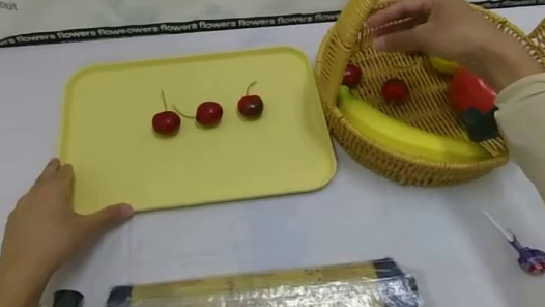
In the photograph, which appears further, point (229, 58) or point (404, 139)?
point (229, 58)

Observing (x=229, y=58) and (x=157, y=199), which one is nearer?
(x=157, y=199)

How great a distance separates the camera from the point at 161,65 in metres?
0.610

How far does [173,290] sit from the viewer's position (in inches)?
19.12

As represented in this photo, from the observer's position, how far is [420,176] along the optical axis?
521 millimetres

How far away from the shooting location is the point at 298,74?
608 millimetres

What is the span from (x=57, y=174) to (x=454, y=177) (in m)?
0.403

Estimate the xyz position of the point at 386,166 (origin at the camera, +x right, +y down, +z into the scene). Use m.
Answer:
(0.117, 0.013, 0.520)

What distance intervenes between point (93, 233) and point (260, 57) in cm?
29.4

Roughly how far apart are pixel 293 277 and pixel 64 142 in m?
0.307

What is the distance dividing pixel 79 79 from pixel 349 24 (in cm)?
36.2

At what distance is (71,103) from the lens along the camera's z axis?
0.593 metres

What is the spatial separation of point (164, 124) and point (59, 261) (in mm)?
204

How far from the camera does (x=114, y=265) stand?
0.518m

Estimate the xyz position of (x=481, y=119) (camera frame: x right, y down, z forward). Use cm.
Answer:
(19.7, -3.6, 47.3)

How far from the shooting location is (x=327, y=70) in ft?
1.566

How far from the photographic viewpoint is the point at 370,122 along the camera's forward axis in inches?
21.23

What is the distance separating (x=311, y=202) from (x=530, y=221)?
0.725 ft

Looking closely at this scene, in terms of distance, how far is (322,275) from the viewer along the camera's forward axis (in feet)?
1.597

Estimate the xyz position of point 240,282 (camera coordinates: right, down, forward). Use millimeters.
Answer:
(-30, 130, 487)
